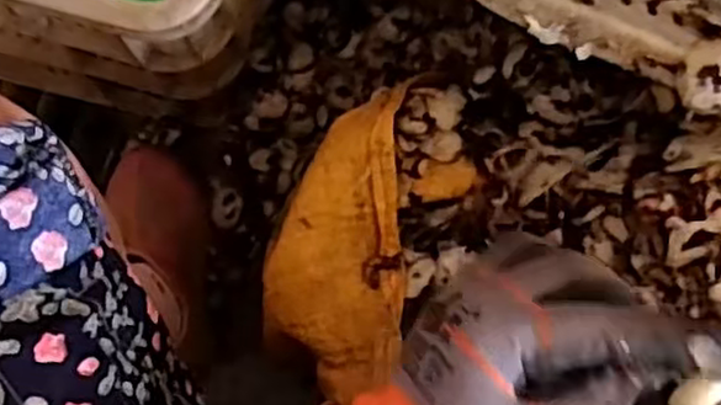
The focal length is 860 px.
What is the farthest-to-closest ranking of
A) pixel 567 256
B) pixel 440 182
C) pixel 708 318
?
pixel 440 182 > pixel 708 318 > pixel 567 256

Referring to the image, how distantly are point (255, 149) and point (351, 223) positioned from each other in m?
0.24

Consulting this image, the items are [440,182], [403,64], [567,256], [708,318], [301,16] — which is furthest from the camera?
[301,16]

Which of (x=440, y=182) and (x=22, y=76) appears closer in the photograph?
(x=440, y=182)

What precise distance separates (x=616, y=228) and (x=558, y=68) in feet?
0.39

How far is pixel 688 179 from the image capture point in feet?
1.44

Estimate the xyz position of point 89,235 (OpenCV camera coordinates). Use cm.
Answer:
(-10.3, 1.3, 32.1)

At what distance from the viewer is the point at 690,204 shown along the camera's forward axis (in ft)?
1.44

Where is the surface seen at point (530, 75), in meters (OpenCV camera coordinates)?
(0.101, -0.076, 0.535)

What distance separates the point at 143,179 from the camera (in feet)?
2.38

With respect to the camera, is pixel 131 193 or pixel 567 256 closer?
pixel 567 256

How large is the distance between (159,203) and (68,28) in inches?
6.95

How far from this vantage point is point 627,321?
0.32 metres

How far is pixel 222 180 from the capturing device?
745mm

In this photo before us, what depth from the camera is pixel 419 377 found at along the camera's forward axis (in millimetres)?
320

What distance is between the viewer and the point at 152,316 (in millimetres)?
367

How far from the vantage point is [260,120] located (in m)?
0.72

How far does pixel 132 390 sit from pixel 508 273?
0.514 feet

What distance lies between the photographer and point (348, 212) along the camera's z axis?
0.51 m

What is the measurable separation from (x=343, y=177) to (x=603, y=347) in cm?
22.6

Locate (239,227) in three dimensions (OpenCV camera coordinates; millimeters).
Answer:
(-106, 22, 745)

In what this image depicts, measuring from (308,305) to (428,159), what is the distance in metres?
0.11

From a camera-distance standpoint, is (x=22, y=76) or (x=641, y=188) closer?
(x=641, y=188)
